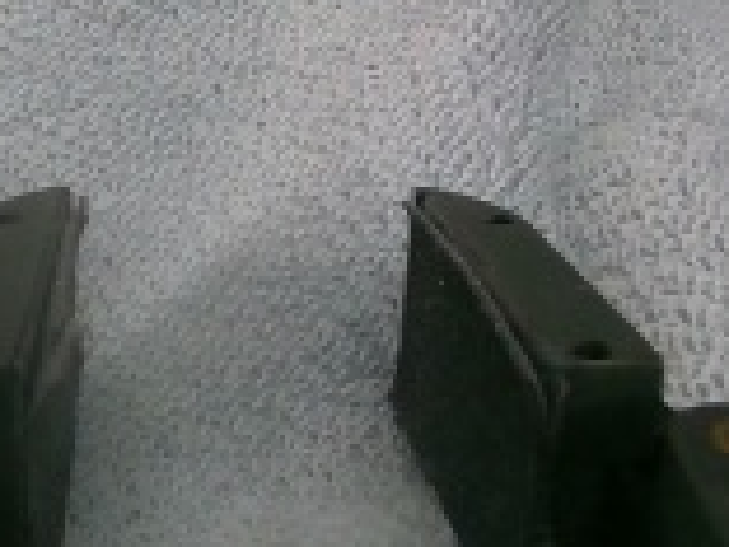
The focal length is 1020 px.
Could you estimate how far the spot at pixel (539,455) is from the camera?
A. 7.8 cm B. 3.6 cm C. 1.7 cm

A

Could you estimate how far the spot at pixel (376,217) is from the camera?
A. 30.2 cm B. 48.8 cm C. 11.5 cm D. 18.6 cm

C

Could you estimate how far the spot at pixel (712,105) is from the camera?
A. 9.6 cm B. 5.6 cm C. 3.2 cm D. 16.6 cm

D

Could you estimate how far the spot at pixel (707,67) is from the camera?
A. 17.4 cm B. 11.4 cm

A

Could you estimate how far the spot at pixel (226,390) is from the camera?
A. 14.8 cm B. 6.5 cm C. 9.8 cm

C

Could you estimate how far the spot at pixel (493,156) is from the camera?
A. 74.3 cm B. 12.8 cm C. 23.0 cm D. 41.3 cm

B

